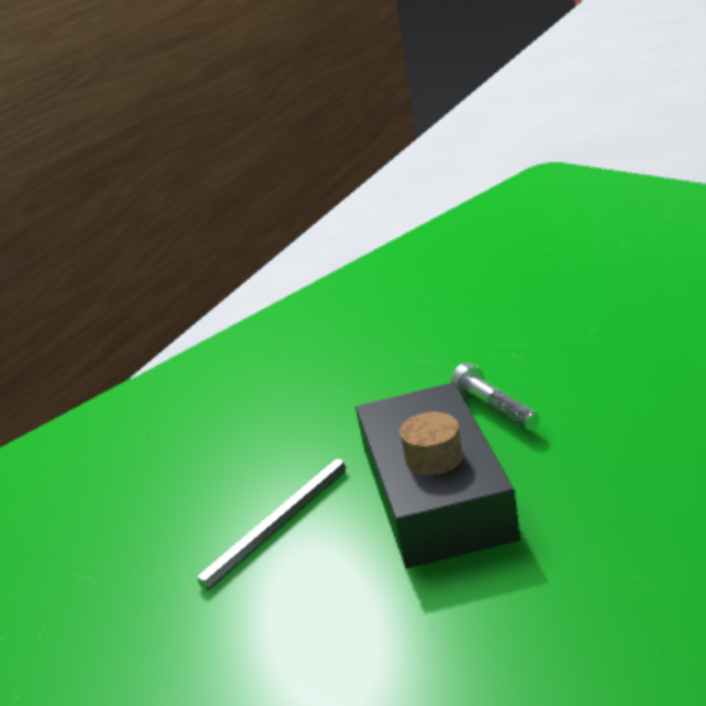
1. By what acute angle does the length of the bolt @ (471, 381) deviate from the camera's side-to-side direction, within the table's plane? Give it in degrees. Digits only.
60
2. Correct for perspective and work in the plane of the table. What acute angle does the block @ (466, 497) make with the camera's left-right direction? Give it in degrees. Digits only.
80
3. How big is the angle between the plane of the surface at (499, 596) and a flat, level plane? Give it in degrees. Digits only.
0
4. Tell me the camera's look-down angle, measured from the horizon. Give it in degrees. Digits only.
29
